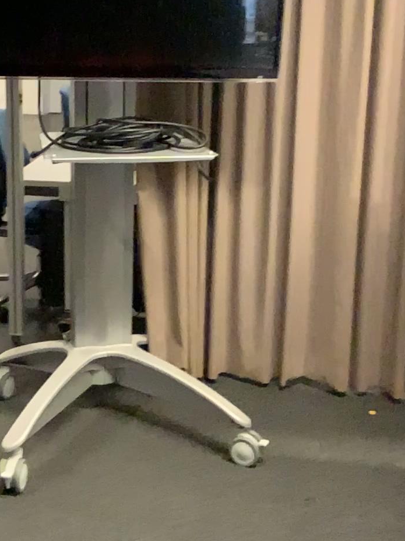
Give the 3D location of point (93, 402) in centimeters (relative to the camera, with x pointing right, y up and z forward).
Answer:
(-41, -49, 347)

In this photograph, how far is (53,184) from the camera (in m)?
3.14

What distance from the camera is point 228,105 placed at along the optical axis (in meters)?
3.33

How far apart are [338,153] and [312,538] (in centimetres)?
137

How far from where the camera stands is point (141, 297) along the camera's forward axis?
3538 millimetres

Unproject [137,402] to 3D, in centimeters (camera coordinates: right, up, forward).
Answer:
(-24, -48, 342)

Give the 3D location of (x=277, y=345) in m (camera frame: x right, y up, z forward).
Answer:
(0.28, -0.29, 3.64)

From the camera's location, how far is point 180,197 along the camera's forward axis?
345 cm

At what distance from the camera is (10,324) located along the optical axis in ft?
11.6

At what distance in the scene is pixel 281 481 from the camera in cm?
299

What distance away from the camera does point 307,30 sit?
3268mm

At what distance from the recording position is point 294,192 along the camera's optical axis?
3.44 m

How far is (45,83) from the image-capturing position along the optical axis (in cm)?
310
